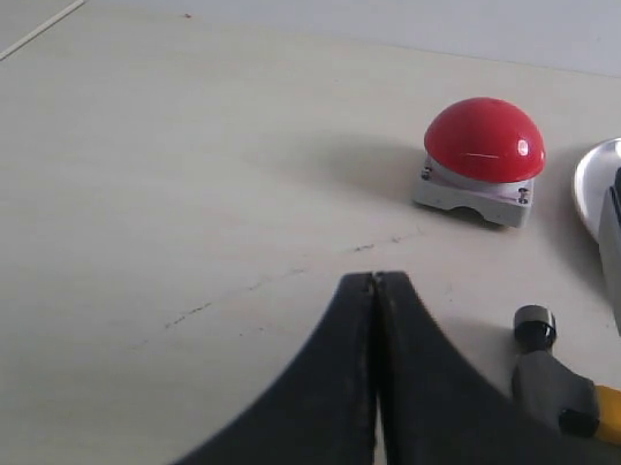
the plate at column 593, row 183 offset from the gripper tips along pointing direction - 13.5in
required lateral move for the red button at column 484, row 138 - right
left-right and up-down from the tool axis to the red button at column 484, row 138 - 3.3in right, 2.2in down
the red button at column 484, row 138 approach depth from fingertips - 11.4in
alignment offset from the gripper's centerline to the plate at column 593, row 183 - 7.5in right, 4.4in down
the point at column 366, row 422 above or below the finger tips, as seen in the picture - below
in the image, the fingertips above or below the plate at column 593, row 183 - below
